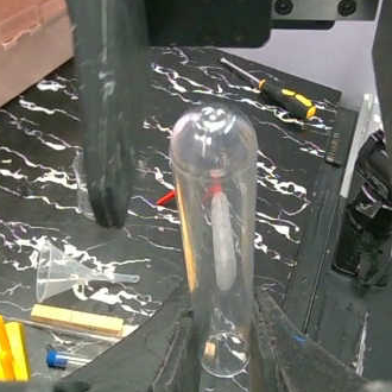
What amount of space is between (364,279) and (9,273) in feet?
1.32

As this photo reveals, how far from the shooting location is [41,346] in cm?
49.9

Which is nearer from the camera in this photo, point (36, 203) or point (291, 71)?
point (36, 203)

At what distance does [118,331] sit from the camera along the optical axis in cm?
50.7

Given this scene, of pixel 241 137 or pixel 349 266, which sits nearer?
pixel 241 137

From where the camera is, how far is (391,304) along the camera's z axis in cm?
58.9

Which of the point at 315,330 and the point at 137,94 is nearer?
the point at 137,94

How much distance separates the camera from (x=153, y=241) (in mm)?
605

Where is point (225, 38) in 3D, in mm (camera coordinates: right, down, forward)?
(10, -50, 167)

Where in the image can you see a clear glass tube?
(214, 202)

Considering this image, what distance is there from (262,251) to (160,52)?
42.3 cm

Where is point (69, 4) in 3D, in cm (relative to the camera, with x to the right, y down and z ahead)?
(-2.6, -3.9, 11.0)

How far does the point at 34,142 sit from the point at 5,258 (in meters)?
0.19

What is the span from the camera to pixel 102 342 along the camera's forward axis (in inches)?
20.00

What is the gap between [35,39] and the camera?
27.71 inches

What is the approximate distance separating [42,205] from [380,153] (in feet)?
1.30

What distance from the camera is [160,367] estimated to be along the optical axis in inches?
3.27

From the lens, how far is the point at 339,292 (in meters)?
0.59
